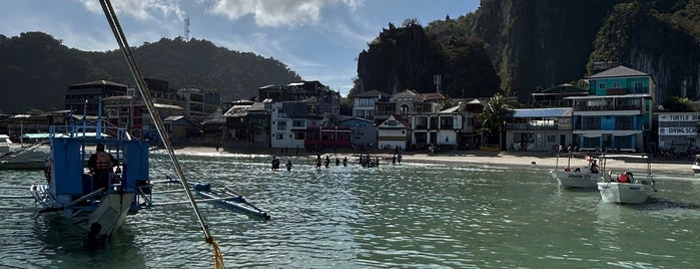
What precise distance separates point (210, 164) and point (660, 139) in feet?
198

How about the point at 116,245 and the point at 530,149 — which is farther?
the point at 530,149

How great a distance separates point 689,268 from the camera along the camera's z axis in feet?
52.6

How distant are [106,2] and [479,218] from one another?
22010 mm

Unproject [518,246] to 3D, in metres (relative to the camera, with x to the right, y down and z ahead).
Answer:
(5.91, 3.93, 18.75)

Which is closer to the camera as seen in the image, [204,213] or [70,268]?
[70,268]

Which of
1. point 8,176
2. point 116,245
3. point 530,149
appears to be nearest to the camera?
point 116,245

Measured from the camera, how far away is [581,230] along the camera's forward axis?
73.5 feet

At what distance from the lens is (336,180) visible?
46.4 metres

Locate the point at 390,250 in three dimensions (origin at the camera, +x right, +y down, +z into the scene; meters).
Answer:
(1.35, 3.89, 17.94)

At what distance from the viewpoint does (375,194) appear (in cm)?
3553

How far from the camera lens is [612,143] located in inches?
2940

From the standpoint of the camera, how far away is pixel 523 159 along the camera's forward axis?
71.5m

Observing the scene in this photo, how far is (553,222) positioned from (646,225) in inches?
159

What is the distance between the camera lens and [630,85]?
76312 mm

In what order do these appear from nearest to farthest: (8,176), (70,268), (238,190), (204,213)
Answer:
(70,268)
(204,213)
(238,190)
(8,176)

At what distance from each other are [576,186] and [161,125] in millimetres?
38220

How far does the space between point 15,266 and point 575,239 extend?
18812 mm

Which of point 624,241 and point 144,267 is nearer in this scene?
point 144,267

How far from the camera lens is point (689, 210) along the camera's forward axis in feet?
96.7

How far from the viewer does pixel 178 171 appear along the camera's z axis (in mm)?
7809

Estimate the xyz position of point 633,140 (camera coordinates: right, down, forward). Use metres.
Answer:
(39.09, 0.76, 73.56)

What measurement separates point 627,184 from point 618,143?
48634mm
